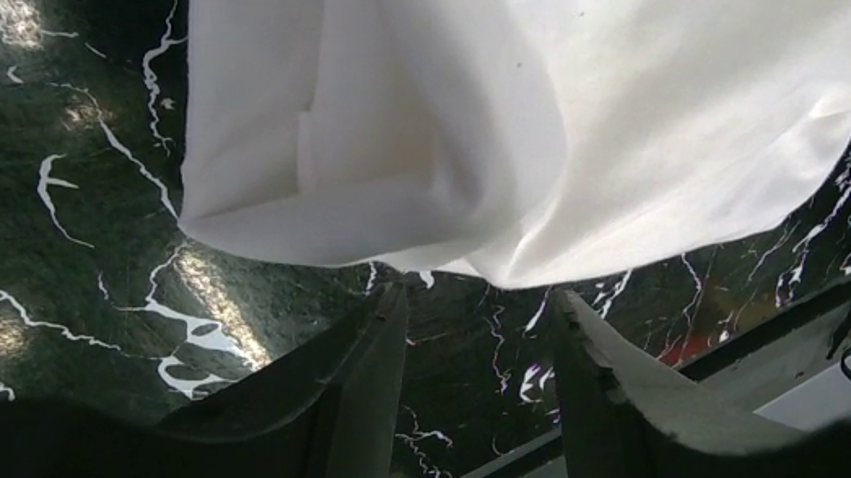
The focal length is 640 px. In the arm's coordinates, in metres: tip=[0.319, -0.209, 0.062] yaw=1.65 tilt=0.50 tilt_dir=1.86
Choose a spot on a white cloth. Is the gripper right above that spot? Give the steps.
White cloth: pixel (518, 54)
Going straight down, the gripper lands at: (396, 176)
Gap right in the picture ≈ 0.008 m
Gap up in the picture ≈ 0.062 m
Picture right, in the arm's axes = (cos(yaw), sin(yaw)) = (cos(1.65), sin(1.65)) = (-0.079, 0.997)
Picture up, in the arm's axes = (-sin(yaw), cos(yaw)) = (-0.997, -0.079)
Move = gap right × picture right + gap up × picture up = 0.008 × (-0.079, 0.997) + 0.062 × (-0.997, -0.079) = (-0.062, 0.003) m
New position = tip + move = (0.319, -0.209) + (-0.062, 0.003) = (0.257, -0.206) m
Length of the move = √((-0.062)² + 0.003²) = 0.062 m
Lined up (within 0.02 m)? 0.062 ≥ 0.02, so no
